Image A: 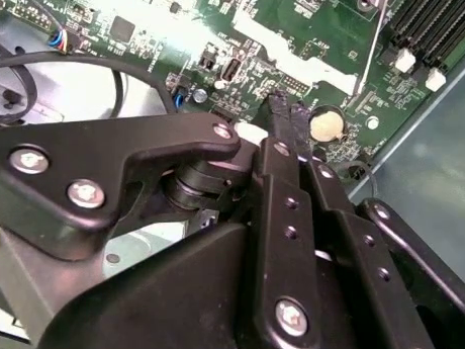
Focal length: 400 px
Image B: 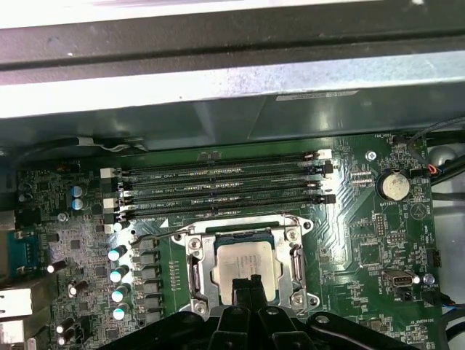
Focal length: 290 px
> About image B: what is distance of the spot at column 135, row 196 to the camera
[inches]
8.1in.
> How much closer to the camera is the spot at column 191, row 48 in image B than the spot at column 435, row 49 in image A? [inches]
5.5in.
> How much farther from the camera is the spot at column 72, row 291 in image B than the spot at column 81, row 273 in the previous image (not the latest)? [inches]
4.9in.
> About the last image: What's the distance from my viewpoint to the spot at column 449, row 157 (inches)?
9.0in.
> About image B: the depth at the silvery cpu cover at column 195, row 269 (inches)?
8.0in.
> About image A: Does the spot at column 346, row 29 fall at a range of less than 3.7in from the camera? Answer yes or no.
No.
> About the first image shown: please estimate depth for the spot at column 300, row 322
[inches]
2.5in.
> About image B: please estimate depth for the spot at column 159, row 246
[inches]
8.2in.
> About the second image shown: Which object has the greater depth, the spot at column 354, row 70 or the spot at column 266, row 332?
The spot at column 266, row 332.
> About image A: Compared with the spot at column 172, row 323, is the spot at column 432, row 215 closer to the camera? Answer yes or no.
No.
